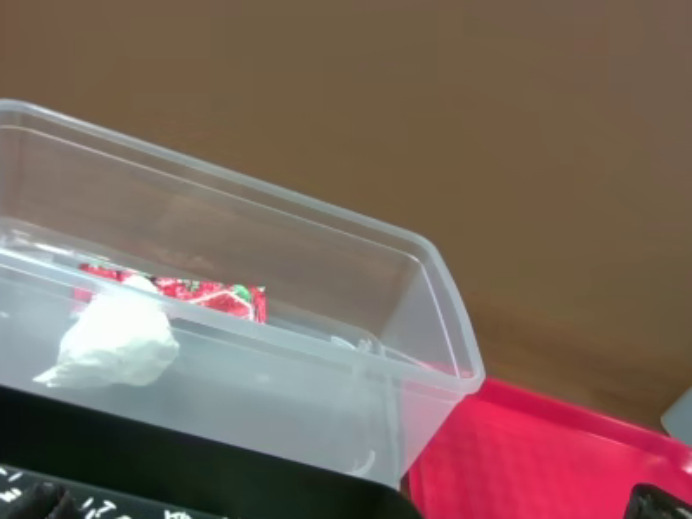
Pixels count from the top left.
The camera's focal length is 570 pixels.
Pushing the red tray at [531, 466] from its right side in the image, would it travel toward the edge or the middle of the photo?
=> The middle
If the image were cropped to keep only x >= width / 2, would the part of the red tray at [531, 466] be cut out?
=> No
